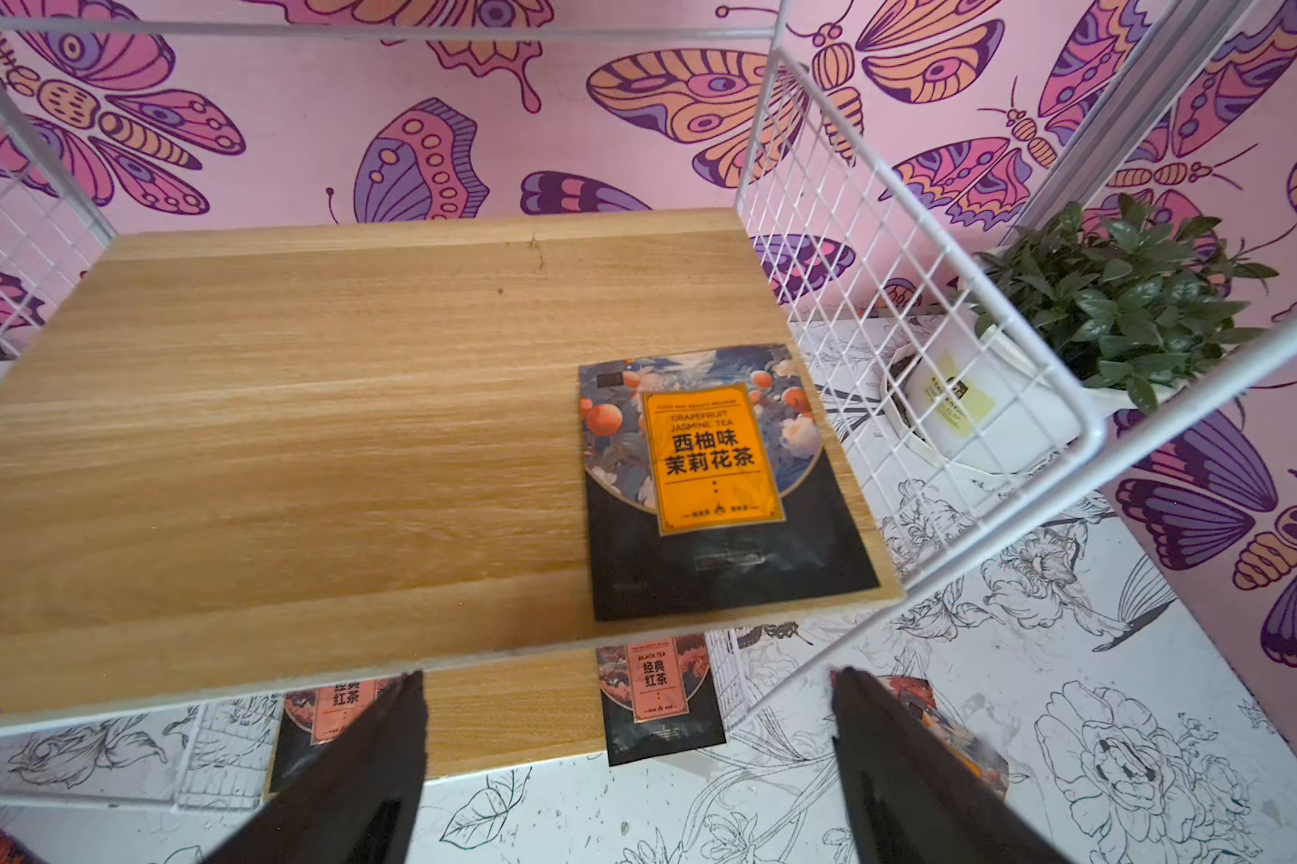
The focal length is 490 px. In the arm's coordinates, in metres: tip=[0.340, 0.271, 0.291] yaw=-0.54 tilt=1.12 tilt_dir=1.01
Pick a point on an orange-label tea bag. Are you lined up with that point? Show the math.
Orange-label tea bag: pixel (717, 464)
Spot straight below the gripper: (615, 794)
Error right in the image ≈ 0.027 m
Error up in the image ≈ 0.069 m
Image right, in the arm's axes = (cos(yaw), sin(yaw)) = (cos(-0.54), sin(-0.54)) = (0.858, -0.514)
Image up, in the arm's axes = (-sin(yaw), cos(yaw)) = (0.514, 0.858)
Move = error right × image right + error up × image up = 0.027 × (0.858, -0.514) + 0.069 × (0.514, 0.858) = (0.059, 0.045) m
New position = tip + move = (0.340, 0.271) + (0.059, 0.045) = (0.399, 0.316) m
Length of the move = √(0.059² + 0.045²) = 0.074 m
Lined up (within 0.02 m)? 0.074 ≥ 0.02, so no
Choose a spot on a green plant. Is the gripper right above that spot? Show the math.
Green plant: pixel (1122, 301)
Spot straight below the gripper: (615, 794)
Error right in the image ≈ 0.327 m
Error up in the image ≈ 0.243 m
Image right, in the arm's axes = (cos(yaw), sin(yaw)) = (cos(-0.54), sin(-0.54)) = (0.858, -0.514)
Image up, in the arm's axes = (-sin(yaw), cos(yaw)) = (0.514, 0.858)
Move = error right × image right + error up × image up = 0.327 × (0.858, -0.514) + 0.243 × (0.514, 0.858) = (0.405, 0.040) m
New position = tip + move = (0.340, 0.271) + (0.405, 0.040) = (0.745, 0.311) m
Length of the move = √(0.405² + 0.040²) = 0.407 m
Lined up (within 0.02 m)? 0.407 ≥ 0.02, so no
